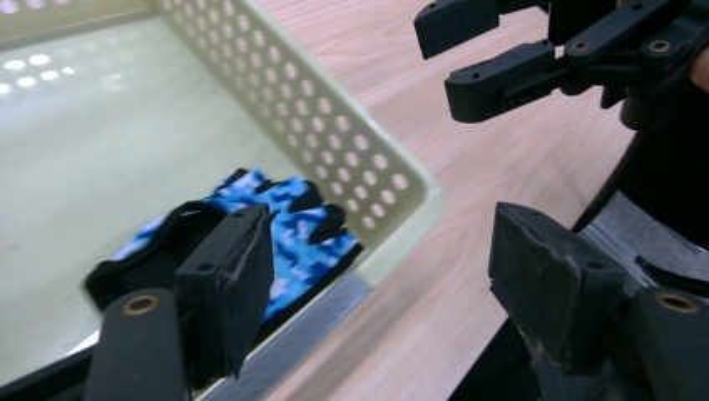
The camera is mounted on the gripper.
Which is closest to the camera between the glove at (300, 253) and the spot at pixel (387, 86)? Answer: The glove at (300, 253)
How far off is the glove at (300, 253) from the spot at pixel (372, 176)? Answer: 5.8 cm
Which is closer to where the photo was taken from, the spot at pixel (372, 176) or the spot at pixel (236, 44)? Answer: The spot at pixel (372, 176)
